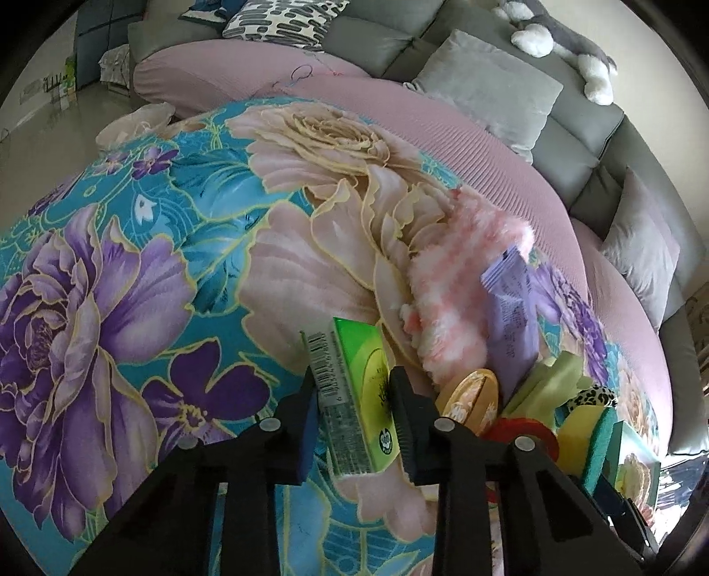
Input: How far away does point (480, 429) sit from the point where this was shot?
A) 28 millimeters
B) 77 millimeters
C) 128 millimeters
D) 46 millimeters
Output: C
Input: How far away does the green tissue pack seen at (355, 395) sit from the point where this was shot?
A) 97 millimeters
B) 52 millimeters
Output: A
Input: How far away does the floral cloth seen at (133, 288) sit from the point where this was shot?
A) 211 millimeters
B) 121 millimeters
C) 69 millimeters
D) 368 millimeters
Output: B
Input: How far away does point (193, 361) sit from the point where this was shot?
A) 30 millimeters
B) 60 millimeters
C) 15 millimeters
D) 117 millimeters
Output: D
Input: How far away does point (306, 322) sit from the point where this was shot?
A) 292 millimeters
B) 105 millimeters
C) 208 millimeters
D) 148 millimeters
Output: D
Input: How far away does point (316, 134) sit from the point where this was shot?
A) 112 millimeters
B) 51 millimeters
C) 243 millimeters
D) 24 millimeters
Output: C
